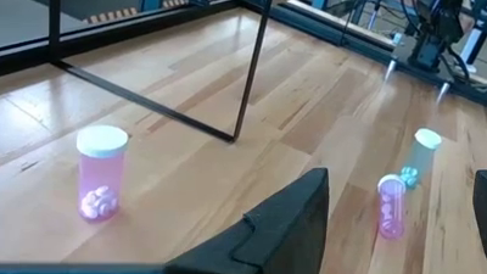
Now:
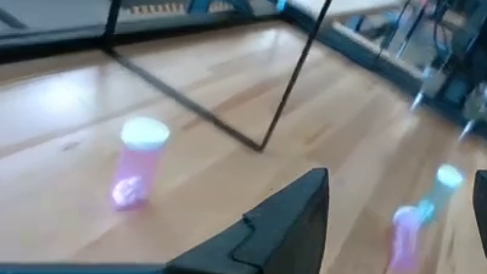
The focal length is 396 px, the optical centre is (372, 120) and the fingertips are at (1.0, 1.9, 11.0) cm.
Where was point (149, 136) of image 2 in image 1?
[107, 144]
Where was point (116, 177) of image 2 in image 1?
[80, 189]
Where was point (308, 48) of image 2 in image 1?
[263, 30]
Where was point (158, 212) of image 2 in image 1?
[134, 219]
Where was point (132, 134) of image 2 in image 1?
[87, 145]
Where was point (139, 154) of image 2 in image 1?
[99, 163]
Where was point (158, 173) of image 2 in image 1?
[125, 179]
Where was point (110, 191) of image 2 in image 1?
[78, 205]
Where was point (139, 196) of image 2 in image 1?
[110, 206]
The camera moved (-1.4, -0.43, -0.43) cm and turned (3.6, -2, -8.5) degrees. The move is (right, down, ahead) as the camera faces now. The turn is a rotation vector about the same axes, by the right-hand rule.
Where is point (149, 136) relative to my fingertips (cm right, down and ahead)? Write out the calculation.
Same point in image 1: (107, 144)
Lens distortion: small
Without the rotation = (107, 144) rotated by (-3.6, 2, 8.5) degrees = (123, 130)
Disparity in x = 123 - 149 = -26 px
Pixels from centre = 123 - 372 = -249 px
Depth = (focal length * move right - pixels from centre * move ahead) / disparity = (396 * (-1.4) - (-249) * (-0.43)) / (-26) = (-554.4 - 107.07) / (-26) = -661.47 / (-26) = 25.4 cm
Right of the camera = (x - centre x) * depth / focal length = (149 - 372) * 25.4 / 396 = -14.3 cm
Down from the camera = (y - centre y) * depth / focal length = (136 - 120) * 25.4 / 396 = 1.0 cm
Offset = (right, down, depth) - fingertips = (-14.3, 1.0, 25.4) - (1.0, 1.9, 11.0) = (-15.3, -0.9, 14.4) cm
If I closed now, would that point be between the fingertips? no
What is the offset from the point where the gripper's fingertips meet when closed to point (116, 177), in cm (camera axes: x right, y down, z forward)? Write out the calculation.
Same point in image 1: (80, 189)
Lens distortion: small
Without the rotation = (80, 189) rotated by (-3.6, 2, 8.5) degrees = (90, 170)
Disparity in x = 90 - 116 = -26 px
Pixels from centre = 90 - 372 = -282 px
Depth = (focal length * move right - pixels from centre * move ahead) / disparity = (396 * (-1.4) - (-282) * (-0.43)) / (-26) = (-554.4 - 121.26) / (-26) = -675.66 / (-26) = 26.0 cm
Right of the camera ~ -17.0 cm
Down from the camera ~ 3.8 cm
Offset = (right, down, depth) - fingertips = (-17.0, 3.8, 26.0) - (1.0, 1.9, 11.0) = (-18.0, 1.9, 15.0) cm
If I closed now, would that point be between the fingertips? no
